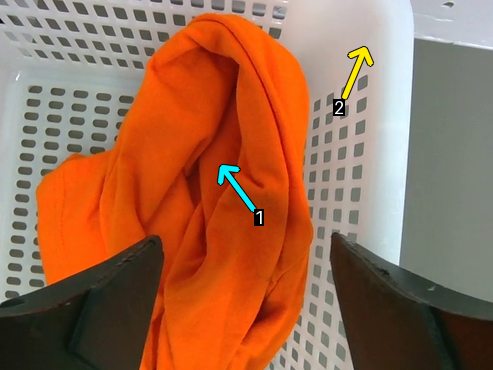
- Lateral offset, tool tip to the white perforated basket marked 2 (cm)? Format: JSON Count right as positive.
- {"right_cm": 5.2}
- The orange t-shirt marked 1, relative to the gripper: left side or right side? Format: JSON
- {"result": "left"}
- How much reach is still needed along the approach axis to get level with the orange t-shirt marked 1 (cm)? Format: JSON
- {"result_cm": 3.8}
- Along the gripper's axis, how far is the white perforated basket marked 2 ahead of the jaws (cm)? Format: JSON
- {"result_cm": 6.2}
